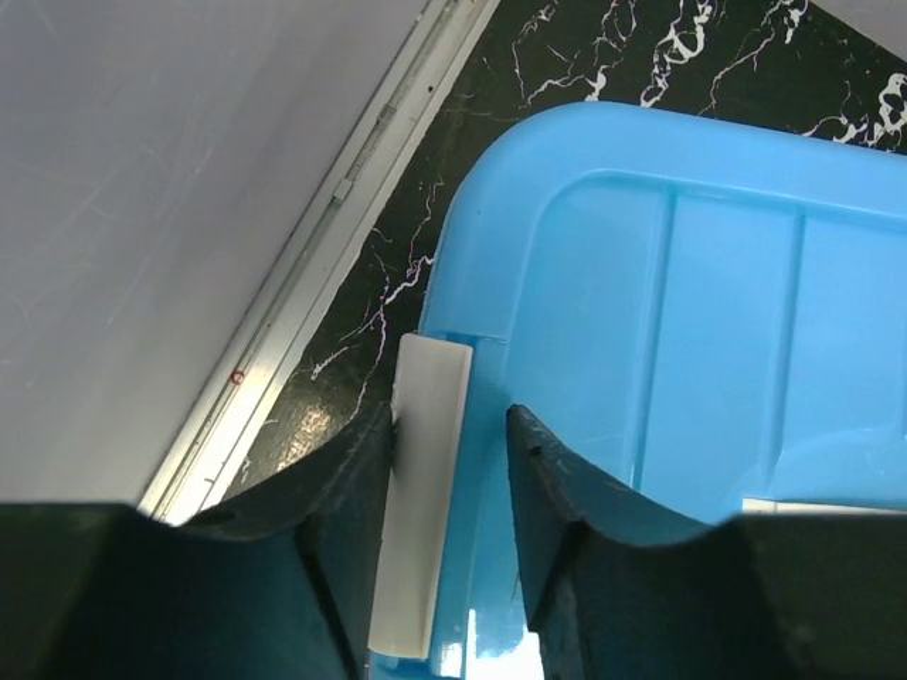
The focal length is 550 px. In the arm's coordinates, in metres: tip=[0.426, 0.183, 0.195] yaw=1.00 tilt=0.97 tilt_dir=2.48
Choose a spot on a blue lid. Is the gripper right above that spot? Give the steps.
Blue lid: at (678, 284)
Going straight down, the gripper lands at: (448, 416)
Offset right in the picture ≈ 0.066 m
Offset up in the picture ≈ 0.039 m
Picture right, in the arm's axes = (cos(yaw), sin(yaw)) = (cos(1.00), sin(1.00)) = (0.540, 0.841)
Picture up, in the arm's axes = (-sin(yaw), cos(yaw)) = (-0.841, 0.540)
Move = offset right × picture right + offset up × picture up = 0.066 × (0.540, 0.841) + 0.039 × (-0.841, 0.540) = (0.003, 0.077) m
New position = tip + move = (0.426, 0.183) + (0.003, 0.077) = (0.429, 0.260) m
Length of the move = √(0.003² + 0.077²) = 0.077 m
Lined up (within 0.02 m)? 0.077 ≥ 0.02, so no
